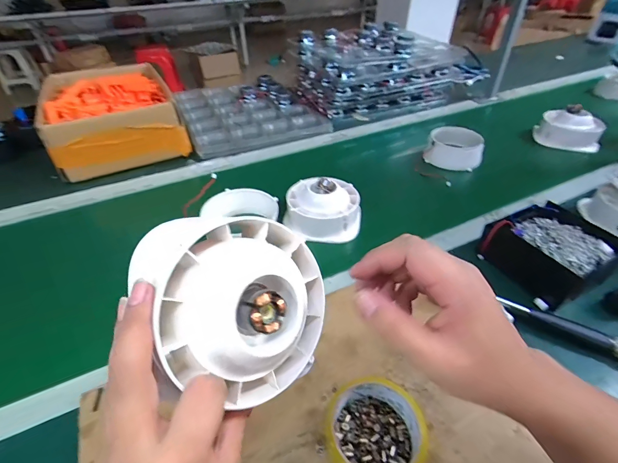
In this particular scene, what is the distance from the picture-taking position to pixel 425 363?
0.666ft

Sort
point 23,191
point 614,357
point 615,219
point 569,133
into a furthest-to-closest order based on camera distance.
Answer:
point 569,133
point 23,191
point 615,219
point 614,357

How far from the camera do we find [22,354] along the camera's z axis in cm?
63.3

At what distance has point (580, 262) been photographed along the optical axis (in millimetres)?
435

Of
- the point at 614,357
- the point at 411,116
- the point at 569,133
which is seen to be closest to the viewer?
the point at 614,357

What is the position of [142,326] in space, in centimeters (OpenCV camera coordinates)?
(-9.5, 5.4, 18.7)

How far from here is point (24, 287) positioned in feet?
2.171

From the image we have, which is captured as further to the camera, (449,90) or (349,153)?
(349,153)

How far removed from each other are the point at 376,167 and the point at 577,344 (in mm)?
957

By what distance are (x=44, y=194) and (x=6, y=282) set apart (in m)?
0.189

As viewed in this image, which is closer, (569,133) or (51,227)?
(51,227)

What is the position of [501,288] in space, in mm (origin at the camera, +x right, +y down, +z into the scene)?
(304, 89, 517)

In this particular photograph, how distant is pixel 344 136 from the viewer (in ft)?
2.808

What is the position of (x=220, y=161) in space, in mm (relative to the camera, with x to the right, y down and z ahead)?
(-210, -167, 777)

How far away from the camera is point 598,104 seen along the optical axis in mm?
1005

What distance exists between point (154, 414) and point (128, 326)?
1.95 inches

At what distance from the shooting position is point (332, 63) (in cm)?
93.6

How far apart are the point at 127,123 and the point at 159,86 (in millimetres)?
189

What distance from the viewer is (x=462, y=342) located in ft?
0.659

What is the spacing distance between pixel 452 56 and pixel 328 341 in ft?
3.374

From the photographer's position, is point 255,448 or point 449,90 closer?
point 255,448

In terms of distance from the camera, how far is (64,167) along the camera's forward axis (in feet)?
2.239

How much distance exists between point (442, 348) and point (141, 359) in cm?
17.5
